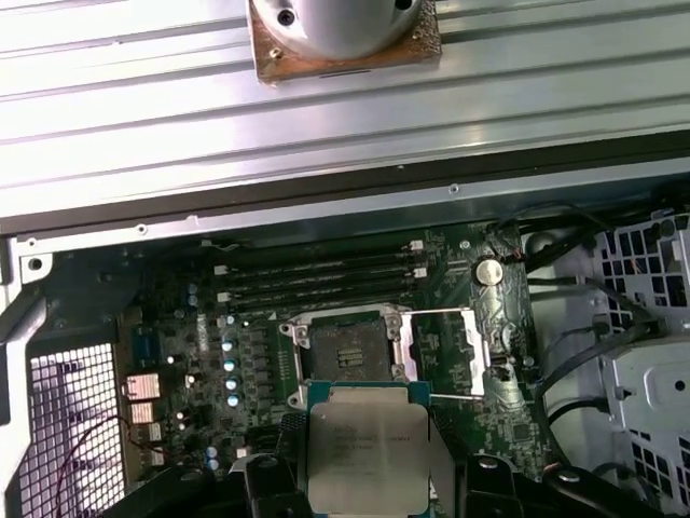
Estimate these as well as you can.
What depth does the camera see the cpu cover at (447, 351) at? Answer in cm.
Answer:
Its depth is about 32.7 centimeters.
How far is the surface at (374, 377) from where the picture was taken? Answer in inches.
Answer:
12.7 inches from the camera.
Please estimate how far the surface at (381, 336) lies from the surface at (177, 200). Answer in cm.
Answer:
About 19.1 centimeters apart.
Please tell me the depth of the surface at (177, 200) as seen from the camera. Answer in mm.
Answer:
186 millimeters, roughly.
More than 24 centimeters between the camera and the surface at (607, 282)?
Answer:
yes
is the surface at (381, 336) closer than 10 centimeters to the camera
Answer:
no
